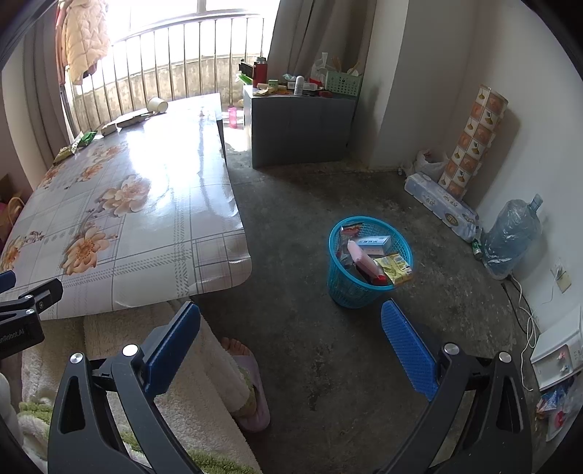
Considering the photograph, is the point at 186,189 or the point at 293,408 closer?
the point at 186,189

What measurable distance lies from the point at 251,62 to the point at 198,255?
2309 mm

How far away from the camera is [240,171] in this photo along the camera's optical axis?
1.145 meters

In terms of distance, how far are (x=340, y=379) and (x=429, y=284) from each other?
20.35 inches

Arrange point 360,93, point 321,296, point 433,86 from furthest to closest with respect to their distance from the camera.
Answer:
point 360,93 → point 433,86 → point 321,296

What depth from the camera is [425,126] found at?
1.080 meters

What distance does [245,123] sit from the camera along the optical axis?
3.757 ft

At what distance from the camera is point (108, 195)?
26.9 centimetres

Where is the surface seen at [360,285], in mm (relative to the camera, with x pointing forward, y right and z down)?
(510, 167, 106)

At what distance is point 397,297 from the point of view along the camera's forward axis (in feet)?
2.368

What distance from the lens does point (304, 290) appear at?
2.377ft

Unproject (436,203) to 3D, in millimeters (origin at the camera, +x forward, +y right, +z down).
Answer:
(1025, 802, -204)

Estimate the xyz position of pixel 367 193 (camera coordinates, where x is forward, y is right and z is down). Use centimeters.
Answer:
(110.6, 40.6, -24.9)

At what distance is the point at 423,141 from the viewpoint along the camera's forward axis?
3.823 feet

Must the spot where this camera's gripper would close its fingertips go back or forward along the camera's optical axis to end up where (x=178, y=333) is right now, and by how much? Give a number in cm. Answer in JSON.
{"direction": "back", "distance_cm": 4.6}

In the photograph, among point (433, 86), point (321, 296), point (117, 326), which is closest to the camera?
point (117, 326)

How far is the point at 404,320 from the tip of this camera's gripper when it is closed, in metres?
0.066

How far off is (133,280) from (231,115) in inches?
69.52

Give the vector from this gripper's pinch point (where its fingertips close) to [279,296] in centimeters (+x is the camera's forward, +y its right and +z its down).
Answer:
(57.4, -3.5, 14.0)

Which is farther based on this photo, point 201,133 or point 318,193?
point 318,193

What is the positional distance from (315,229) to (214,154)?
2.004ft

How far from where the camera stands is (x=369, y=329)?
0.643m

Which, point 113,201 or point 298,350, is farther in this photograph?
point 298,350

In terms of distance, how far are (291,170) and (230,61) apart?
60.47 inches

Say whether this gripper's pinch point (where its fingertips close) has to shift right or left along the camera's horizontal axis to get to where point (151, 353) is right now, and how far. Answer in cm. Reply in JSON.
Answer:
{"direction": "left", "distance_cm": 5.3}

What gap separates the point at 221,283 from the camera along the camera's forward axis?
20.3cm

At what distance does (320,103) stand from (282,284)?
877 millimetres
